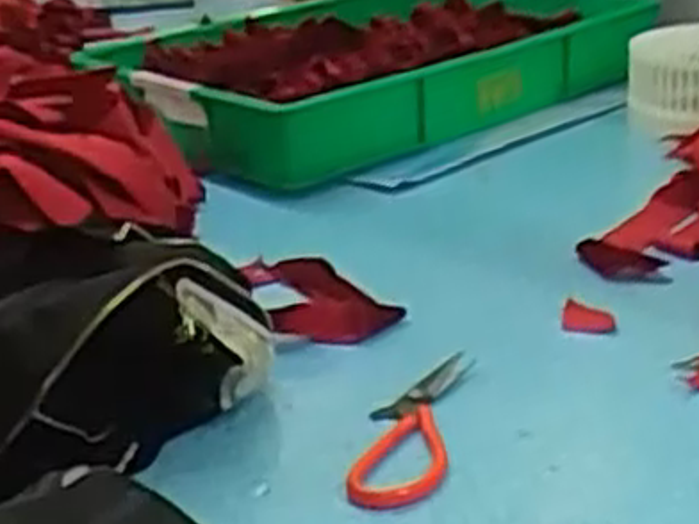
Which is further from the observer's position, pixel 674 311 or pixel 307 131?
pixel 307 131

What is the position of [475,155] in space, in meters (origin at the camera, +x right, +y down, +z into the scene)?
(0.113, -0.096, 1.115)

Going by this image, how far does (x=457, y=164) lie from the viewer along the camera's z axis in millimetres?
1098

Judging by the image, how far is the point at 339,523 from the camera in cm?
61.3

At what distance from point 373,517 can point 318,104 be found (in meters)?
0.503

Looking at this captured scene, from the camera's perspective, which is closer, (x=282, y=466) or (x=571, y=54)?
(x=282, y=466)

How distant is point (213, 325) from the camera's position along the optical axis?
0.680 meters

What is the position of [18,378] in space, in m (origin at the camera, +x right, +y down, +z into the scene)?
(-0.164, 0.058, 0.614)

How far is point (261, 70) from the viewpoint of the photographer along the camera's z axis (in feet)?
3.958

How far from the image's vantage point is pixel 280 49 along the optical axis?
121.1 cm

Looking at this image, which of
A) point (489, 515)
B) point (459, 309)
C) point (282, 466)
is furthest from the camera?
point (459, 309)

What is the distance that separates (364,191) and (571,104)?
0.265 metres

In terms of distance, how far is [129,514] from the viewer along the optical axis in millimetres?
516

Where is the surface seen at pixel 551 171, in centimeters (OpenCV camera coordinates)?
(17.4, -7.7, 106.2)

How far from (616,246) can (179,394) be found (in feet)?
1.175

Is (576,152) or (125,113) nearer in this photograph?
(125,113)

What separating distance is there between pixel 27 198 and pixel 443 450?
0.333 meters

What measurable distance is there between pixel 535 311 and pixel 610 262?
94 millimetres

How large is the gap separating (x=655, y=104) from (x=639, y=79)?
0.034 metres

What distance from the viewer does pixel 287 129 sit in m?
1.063

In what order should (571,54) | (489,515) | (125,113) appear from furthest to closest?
(571,54), (125,113), (489,515)

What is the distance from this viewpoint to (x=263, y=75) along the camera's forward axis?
120.6 centimetres
